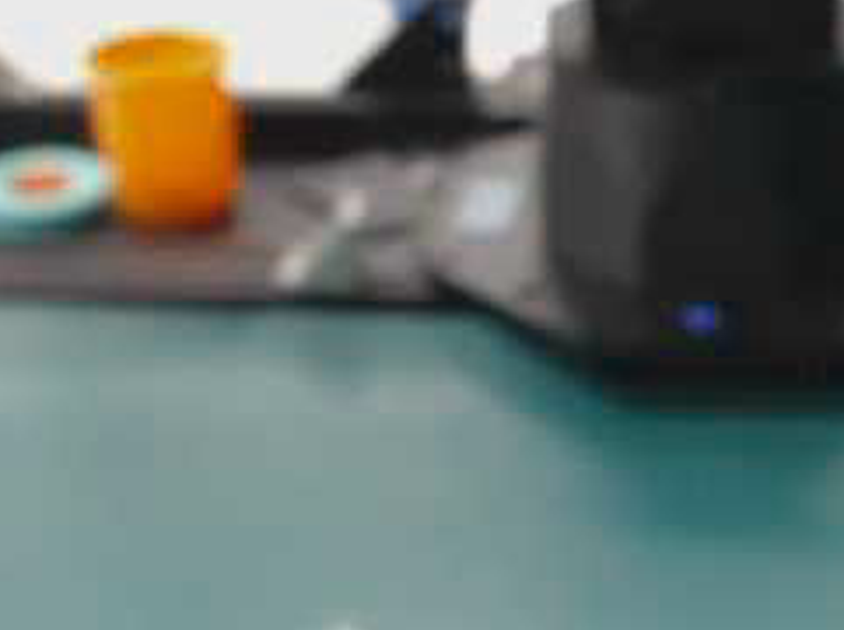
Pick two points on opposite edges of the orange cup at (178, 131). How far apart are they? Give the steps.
True span ≈ 5.6 cm
Edge pixels: (96, 131), (239, 131)
Span in pixels = 239 − 96 = 143 px
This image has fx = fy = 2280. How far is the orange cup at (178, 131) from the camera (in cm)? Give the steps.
Distance from the camera = focal length × true span ÷ span in pixels = 2280 × 5.6 ÷ 143 = 89.3 cm
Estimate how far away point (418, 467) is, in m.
0.73
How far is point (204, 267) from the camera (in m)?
0.85
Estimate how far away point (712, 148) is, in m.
0.76
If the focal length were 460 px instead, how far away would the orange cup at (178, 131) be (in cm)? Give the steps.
Distance from the camera = focal length × true span ÷ span in pixels = 460 × 5.6 ÷ 143 = 18.0 cm
